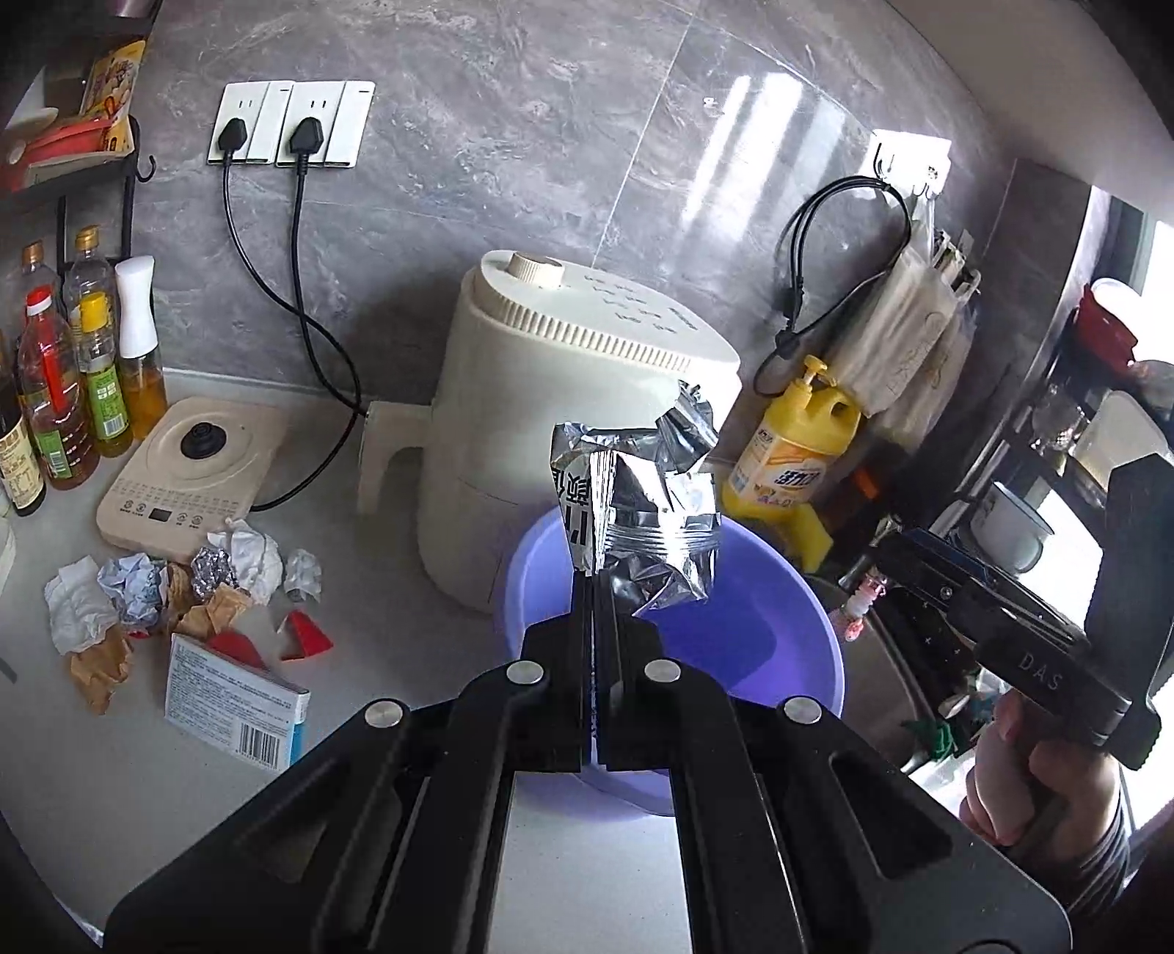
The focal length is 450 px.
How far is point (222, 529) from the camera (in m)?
0.290
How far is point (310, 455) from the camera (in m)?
0.434
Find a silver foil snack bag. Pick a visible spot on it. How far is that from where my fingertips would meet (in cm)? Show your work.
Where the fingertips would meet: at (585, 588), depth ≈ 13.1 cm
Silver foil snack bag: at (637, 508), depth ≈ 14.6 cm
Ahead = object depth − fingertip depth = 14.6 − 13.1 = 1.5 cm
Right of the fingertips ≈ 1.7 cm
Down from the fingertips ≈ -2.3 cm
Total distance = √(ahead² + right² + down²) = √(1.5² + 1.7² + (-2.3)²) = 3.2 cm
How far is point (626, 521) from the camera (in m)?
0.144
